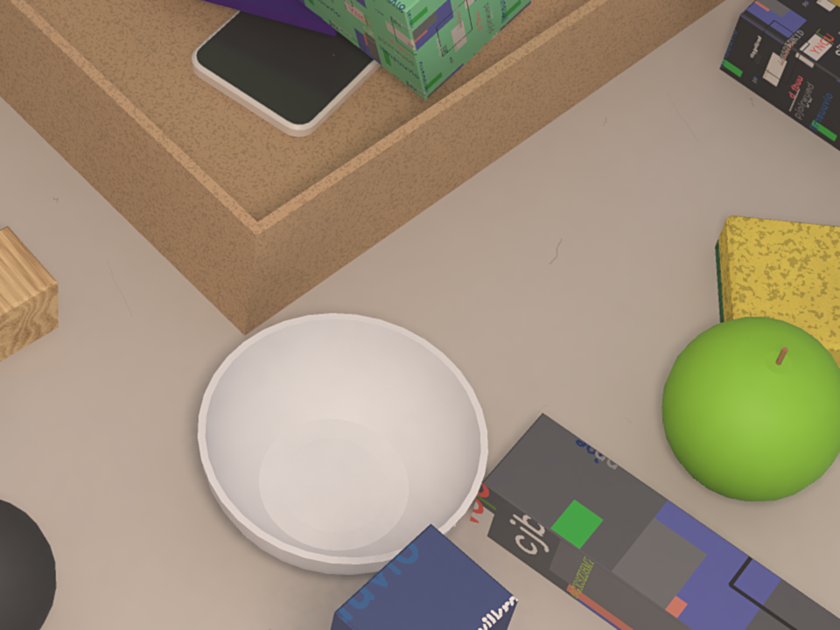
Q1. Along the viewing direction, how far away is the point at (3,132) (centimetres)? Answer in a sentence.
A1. The estimated depth of the point at (3,132) from the camera is 98 cm.

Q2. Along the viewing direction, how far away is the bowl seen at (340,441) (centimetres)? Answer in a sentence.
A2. The estimated depth of the bowl seen at (340,441) from the camera is 91 cm.

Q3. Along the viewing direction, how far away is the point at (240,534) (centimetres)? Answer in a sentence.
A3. The estimated depth of the point at (240,534) from the camera is 88 cm.

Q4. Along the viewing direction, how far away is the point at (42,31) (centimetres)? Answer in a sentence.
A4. The estimated depth of the point at (42,31) from the camera is 92 cm.

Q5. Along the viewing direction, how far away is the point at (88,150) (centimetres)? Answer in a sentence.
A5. The estimated depth of the point at (88,150) from the camera is 95 cm.

